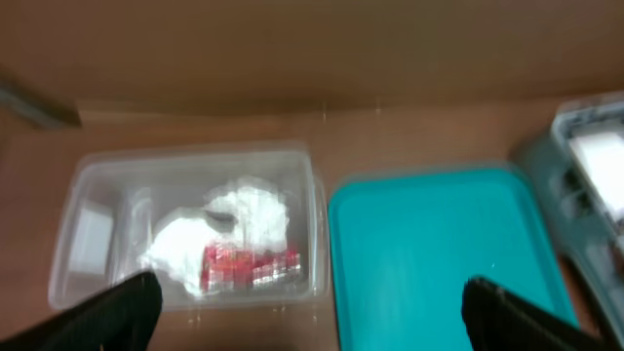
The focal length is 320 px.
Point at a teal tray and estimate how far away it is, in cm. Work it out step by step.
Pixel: (432, 229)
Edges: (333, 274), (550, 250)
Size in the image = sqrt((550 - 333)^2 + (274 - 250)^2) = 218 px
Physical size: about 30.7 cm
Distance from the camera = focal length * physical size / size in the image = 320 * 30.7 / 218 = 45.1 cm
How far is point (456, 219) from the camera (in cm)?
47.7
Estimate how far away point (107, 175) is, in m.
0.44
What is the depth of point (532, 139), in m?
0.46
